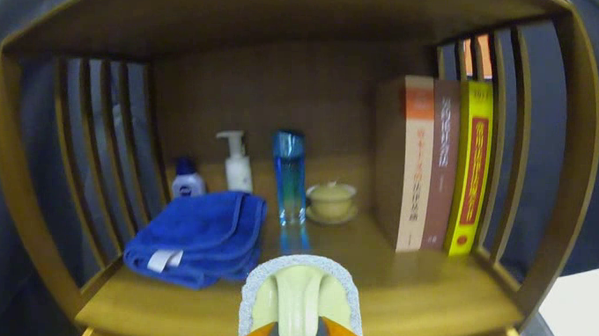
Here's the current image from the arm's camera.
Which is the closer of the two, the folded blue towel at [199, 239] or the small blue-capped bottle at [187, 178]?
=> It looks like the folded blue towel is nearer.
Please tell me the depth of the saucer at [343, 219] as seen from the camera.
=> It's 497 mm away.
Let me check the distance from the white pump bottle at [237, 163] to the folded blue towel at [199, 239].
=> Close to 205 mm.
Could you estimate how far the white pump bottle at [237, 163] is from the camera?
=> Somewhere near 518 mm.
